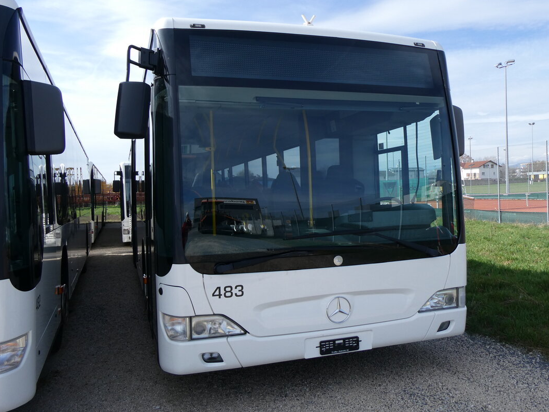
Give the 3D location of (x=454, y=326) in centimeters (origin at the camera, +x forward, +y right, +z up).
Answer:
(408, 146, -97)

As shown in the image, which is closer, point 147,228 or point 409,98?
point 409,98

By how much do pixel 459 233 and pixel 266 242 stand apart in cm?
164

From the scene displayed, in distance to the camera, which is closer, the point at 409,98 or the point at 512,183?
the point at 409,98

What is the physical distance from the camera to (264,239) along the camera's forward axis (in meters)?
3.55

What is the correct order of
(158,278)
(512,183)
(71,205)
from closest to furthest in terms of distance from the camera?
(158,278)
(71,205)
(512,183)

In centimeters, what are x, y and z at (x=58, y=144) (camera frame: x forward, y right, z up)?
(324, -137, 39)

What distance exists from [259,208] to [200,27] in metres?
1.36

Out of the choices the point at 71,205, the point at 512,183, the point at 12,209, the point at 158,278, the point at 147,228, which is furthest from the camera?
the point at 512,183

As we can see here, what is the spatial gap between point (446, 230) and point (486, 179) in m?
25.1

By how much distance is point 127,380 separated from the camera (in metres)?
4.44

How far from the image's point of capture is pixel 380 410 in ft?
12.0

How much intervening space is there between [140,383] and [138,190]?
3.34 m

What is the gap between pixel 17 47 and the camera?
10.8 feet

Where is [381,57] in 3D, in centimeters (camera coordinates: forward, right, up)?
(404, 87, 120)

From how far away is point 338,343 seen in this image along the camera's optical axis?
3.73 m

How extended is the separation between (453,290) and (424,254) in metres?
0.46

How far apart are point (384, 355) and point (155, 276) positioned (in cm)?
230

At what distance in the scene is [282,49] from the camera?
3.81 meters

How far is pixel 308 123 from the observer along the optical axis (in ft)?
12.4

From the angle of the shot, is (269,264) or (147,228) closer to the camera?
(269,264)

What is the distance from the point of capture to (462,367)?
14.6 feet

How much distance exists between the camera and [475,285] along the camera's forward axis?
7.22 meters
